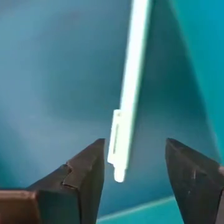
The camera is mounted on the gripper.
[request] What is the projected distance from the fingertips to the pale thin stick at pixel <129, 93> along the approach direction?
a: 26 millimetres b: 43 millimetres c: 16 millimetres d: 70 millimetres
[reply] a
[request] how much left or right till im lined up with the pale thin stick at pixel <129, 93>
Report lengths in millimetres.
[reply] left: 5 millimetres
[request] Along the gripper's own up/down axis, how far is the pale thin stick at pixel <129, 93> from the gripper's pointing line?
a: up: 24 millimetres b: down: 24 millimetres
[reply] a
